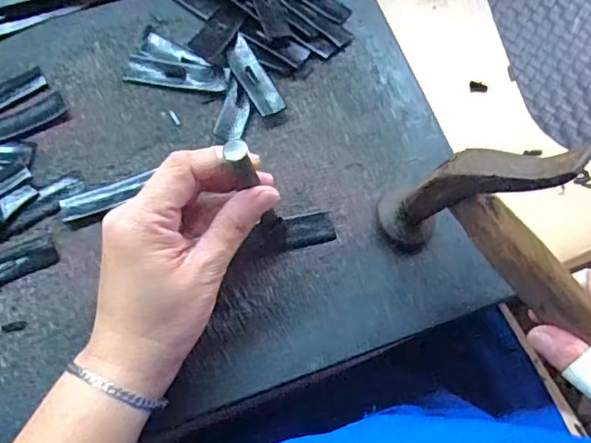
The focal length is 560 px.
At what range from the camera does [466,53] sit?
442 millimetres

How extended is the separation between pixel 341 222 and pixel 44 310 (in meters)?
0.189

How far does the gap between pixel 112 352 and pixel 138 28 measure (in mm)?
243

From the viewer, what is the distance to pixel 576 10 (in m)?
0.456

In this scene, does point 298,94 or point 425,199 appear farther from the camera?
point 298,94

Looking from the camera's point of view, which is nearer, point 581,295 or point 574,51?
point 581,295

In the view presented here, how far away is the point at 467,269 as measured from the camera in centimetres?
35.3

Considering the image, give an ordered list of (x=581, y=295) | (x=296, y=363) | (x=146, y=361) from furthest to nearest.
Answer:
1. (x=296, y=363)
2. (x=581, y=295)
3. (x=146, y=361)

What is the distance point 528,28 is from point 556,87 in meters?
0.056

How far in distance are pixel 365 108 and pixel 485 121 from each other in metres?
0.099

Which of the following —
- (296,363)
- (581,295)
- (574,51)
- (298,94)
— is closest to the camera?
(581,295)

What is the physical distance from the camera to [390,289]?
346 millimetres

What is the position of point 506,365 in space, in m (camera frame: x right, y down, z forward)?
(0.150, 0.103, 0.403)

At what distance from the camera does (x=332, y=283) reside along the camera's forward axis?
34.6cm

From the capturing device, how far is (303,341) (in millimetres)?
334

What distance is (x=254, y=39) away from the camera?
392mm

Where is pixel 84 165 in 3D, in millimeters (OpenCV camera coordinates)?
(-139, -37, 363)

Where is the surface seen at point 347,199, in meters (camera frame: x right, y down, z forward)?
(0.034, -0.014, 0.365)

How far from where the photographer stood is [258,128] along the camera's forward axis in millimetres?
379

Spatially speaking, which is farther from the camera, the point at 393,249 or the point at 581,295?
the point at 393,249

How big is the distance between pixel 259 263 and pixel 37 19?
245mm

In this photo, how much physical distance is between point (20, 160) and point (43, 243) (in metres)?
0.059

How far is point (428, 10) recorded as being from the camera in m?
0.453
